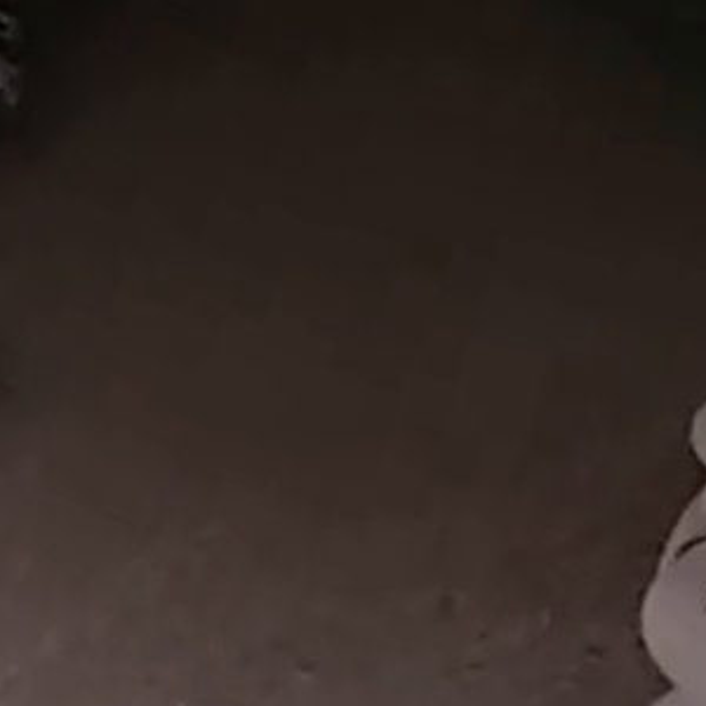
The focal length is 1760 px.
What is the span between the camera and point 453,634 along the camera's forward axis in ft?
3.99

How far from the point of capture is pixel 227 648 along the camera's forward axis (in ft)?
4.07

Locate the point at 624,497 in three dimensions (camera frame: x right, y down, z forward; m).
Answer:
(0.221, 0.118, 1.450)

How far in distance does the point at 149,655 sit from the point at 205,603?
0.06m

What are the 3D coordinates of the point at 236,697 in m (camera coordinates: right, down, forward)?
(-0.080, 0.237, 1.216)

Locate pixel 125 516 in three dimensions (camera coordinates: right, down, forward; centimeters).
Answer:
(-19.1, 13.7, 147.6)

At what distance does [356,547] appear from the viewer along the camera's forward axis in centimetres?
143.5

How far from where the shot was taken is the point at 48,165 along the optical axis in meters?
1.90

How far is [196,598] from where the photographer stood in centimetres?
126.3

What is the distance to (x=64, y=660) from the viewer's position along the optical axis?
1302 mm

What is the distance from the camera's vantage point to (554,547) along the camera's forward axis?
4.776ft

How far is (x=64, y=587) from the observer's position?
55.87 inches

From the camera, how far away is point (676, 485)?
144.5 centimetres
